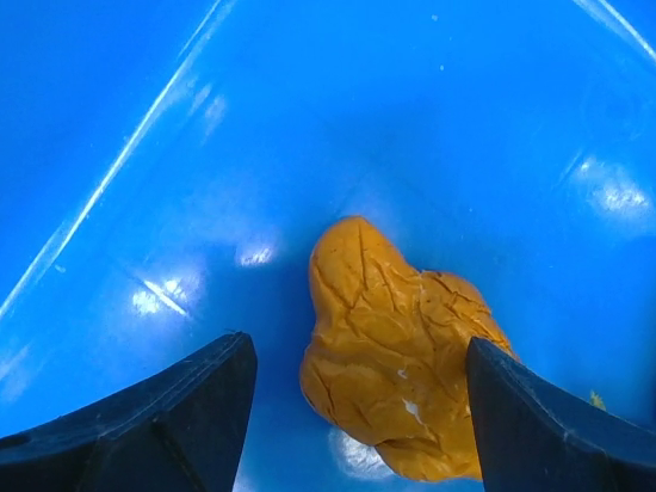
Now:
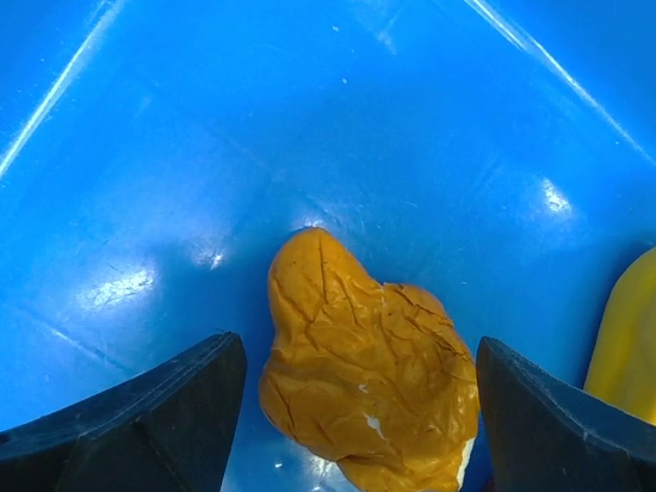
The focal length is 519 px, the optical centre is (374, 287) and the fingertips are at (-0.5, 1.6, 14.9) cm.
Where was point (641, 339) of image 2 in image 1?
out of view
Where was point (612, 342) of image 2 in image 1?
out of view
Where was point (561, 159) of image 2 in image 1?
[647, 152]
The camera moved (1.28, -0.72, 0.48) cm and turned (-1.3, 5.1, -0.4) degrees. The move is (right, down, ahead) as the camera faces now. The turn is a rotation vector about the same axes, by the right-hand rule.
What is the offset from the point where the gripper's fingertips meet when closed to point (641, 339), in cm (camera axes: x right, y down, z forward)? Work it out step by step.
Match in image 1: out of view, so can't triangulate
Estimated depth ~ 15.7 cm
Right of the camera = (x - centre x) * depth / focal length = (641 - 374) * 15.7 / 519 = 8.1 cm
Down from the camera = (y - centre y) * depth / focal length = (339 - 287) * 15.7 / 519 = 1.6 cm
Offset = (right, down, depth) - fingertips = (8.1, 1.6, 15.7) - (-0.5, 1.6, 14.9) = (8.6, 0.0, 0.8) cm
Between the fingers? no
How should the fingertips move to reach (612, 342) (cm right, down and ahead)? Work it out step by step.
Match in image 1: out of view, so can't triangulate
Estimated depth ~ 17.3 cm
Right of the camera = (x - centre x) * depth / focal length = (612 - 374) * 17.3 / 519 = 7.9 cm
Down from the camera = (y - centre y) * depth / focal length = (342 - 287) * 17.3 / 519 = 1.8 cm
Offset = (right, down, depth) - fingertips = (7.9, 1.8, 17.3) - (-0.5, 1.6, 14.9) = (8.4, 0.2, 2.4) cm
Between the fingers? no
